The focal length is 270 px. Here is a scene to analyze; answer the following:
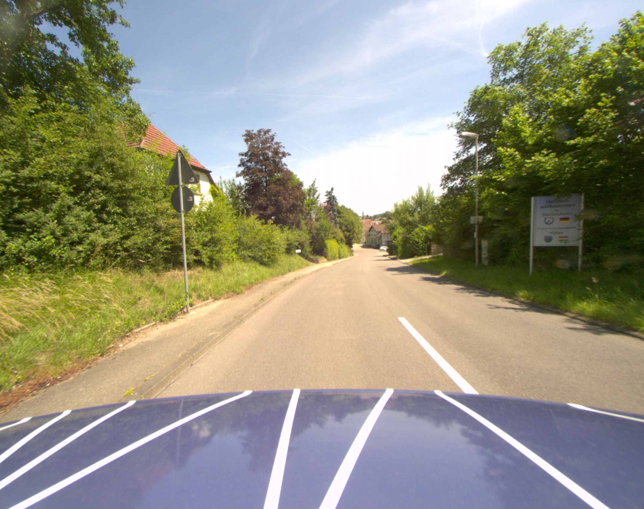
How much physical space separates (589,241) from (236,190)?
20.4 meters

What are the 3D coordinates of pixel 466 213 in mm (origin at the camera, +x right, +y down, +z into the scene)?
(8071, -2327, 16472)

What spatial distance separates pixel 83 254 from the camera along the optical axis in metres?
5.06

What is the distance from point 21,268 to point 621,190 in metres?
13.2

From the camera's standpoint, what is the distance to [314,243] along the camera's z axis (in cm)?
3050

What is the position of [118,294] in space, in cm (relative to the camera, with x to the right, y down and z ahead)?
(-422, 82, 531)

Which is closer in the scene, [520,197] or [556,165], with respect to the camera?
[556,165]

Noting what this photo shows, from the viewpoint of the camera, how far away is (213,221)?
9911 millimetres

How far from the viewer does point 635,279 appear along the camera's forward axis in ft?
22.7

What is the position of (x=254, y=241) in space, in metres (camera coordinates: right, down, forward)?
(-3.60, -0.67, 13.94)

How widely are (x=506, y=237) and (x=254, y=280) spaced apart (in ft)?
33.2

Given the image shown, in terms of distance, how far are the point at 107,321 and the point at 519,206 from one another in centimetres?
1184

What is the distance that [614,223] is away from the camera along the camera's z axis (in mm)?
7087

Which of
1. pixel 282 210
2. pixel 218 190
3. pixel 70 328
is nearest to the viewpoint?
pixel 70 328

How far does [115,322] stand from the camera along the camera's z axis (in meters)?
4.34

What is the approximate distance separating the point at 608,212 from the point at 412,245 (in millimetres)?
22148

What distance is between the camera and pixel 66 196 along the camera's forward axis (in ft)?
16.8

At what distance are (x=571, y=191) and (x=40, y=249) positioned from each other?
534 inches

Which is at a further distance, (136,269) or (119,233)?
(136,269)

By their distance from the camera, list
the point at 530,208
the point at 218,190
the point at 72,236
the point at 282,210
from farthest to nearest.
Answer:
the point at 282,210
the point at 218,190
the point at 530,208
the point at 72,236

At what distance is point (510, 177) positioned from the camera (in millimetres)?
9869

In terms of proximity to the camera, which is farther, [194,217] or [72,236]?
[194,217]

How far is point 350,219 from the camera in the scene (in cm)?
7518
